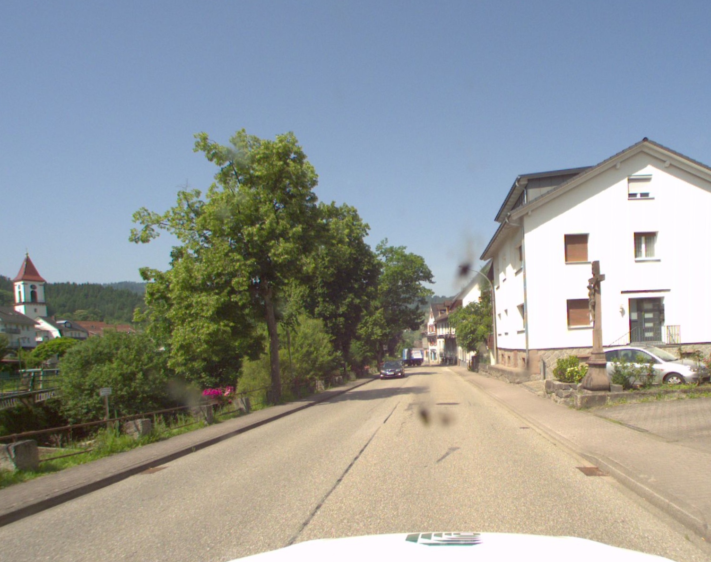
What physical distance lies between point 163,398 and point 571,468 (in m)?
32.8

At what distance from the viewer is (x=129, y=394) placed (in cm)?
3021

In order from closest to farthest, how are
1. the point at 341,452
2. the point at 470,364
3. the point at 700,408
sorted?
the point at 341,452 < the point at 700,408 < the point at 470,364

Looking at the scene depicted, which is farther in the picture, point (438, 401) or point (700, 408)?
point (438, 401)

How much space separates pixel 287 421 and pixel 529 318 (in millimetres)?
12401

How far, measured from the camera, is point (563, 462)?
19.2ft

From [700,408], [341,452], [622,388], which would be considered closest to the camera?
[341,452]

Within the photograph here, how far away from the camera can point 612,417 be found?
9173 mm

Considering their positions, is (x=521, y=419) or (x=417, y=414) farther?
(x=417, y=414)

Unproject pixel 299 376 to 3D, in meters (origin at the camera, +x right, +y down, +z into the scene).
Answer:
(-2.96, 5.16, 25.36)

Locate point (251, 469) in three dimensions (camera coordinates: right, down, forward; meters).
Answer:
(-1.56, 2.81, 6.97)

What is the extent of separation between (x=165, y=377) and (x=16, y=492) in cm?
2664

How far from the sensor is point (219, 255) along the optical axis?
17475 millimetres

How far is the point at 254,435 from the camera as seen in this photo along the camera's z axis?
35.0ft

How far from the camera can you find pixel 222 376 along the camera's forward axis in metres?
42.6

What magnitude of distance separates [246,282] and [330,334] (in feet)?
62.5

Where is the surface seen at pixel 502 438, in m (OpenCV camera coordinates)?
(2.78, 2.91, 8.04)

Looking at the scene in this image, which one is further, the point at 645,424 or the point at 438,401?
the point at 438,401

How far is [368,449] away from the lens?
25.2 feet

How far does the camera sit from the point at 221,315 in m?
17.4

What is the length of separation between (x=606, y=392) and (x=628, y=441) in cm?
472

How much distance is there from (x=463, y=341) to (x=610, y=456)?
3189 centimetres

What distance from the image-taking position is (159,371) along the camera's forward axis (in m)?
33.3
